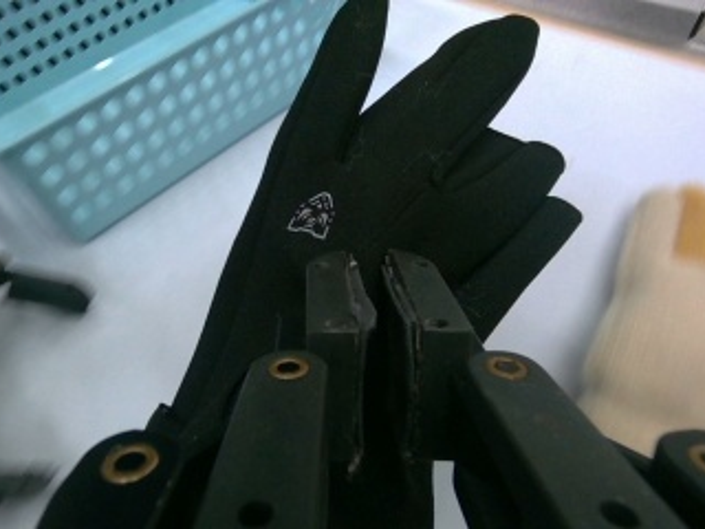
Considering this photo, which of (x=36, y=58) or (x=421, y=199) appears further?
(x=36, y=58)

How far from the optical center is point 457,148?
0.133 meters

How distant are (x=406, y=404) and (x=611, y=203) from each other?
0.802 ft

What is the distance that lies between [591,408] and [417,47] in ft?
0.982

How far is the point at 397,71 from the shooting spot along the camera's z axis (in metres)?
0.363

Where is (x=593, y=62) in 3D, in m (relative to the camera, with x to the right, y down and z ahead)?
(0.171, -0.144, 0.349)

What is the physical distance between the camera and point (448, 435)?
78mm

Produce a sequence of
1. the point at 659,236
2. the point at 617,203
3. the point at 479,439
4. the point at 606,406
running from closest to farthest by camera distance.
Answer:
the point at 479,439 < the point at 606,406 < the point at 659,236 < the point at 617,203

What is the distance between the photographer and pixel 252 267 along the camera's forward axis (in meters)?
0.113

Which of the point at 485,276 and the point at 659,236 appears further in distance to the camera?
the point at 659,236

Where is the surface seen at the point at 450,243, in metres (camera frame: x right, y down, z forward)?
(0.024, -0.005, 0.121)

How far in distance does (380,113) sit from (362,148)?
1.5cm

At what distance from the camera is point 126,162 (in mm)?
278

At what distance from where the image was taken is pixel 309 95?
128mm

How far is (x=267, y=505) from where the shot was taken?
0.155ft

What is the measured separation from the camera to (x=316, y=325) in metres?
0.078

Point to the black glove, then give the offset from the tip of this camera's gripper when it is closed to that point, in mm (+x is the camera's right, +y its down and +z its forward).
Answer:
(388,188), offset (7, -26, 10)
